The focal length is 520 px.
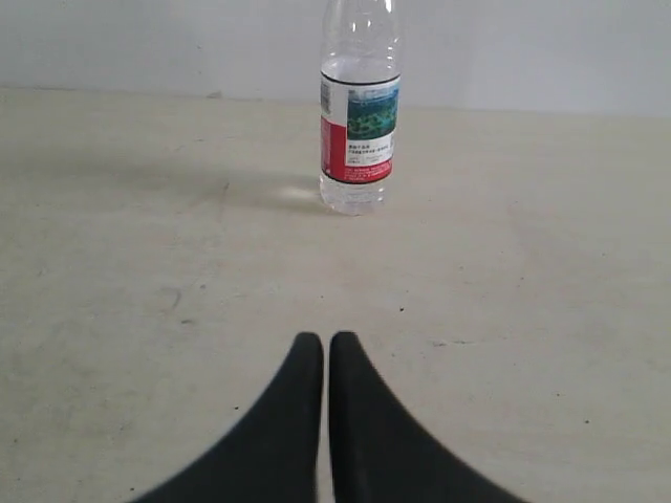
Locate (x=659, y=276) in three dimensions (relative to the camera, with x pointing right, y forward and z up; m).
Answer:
(0.251, 0.402, -0.035)

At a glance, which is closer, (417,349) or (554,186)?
(417,349)

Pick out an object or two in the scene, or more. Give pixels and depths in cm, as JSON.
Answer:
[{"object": "bottle", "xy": [360, 115], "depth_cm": 41.4}]

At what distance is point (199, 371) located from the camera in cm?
32.7

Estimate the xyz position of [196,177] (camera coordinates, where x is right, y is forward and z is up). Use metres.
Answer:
(-0.139, 0.524, 0.054)

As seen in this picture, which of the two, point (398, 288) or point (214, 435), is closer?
point (214, 435)

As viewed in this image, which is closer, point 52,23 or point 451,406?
point 451,406

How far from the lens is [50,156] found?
559 mm

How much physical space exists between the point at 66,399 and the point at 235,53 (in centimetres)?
46.8

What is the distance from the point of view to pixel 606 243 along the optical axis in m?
0.436

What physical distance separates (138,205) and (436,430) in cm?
33.3

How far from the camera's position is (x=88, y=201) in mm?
488

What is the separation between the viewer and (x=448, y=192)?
0.503m

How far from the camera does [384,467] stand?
0.218ft

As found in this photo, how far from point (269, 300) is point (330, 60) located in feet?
0.628

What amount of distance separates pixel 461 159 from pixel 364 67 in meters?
0.203

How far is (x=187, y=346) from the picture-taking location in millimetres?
344

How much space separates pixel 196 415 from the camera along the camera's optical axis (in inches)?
11.86
